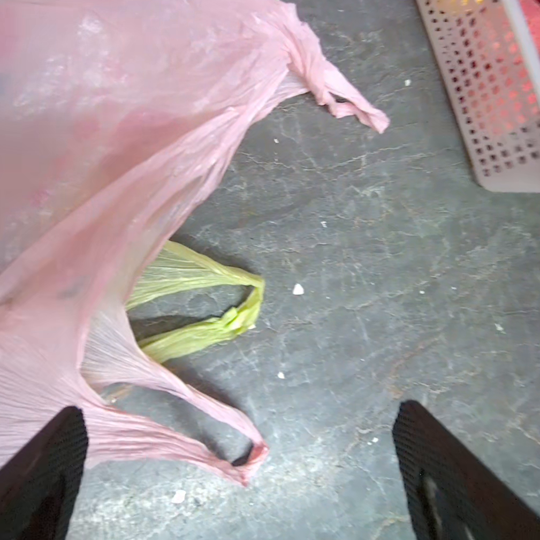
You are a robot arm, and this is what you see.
What lateral and vertical jog brings the TCP onto the line toward the pink plastic bag at pixel (7, 73), in centimeters? Return JSON. Positive means right and up.
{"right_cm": -14.7, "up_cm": 6.1}
What's the sideways correction so the jaws line up with the white basket at pixel (535, 151), in centimeters? Return JSON. Use signs: + is right.
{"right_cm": 24.4}
The white basket at pixel (535, 151): still ahead of the fingertips after they advance 50 centimeters in the direction they face? Return JSON.
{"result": false}
How much approach distance remains between the fingertips and the pink plastic bag at pixel (7, 73), in centimeters? Return JSON.
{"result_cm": 18.0}
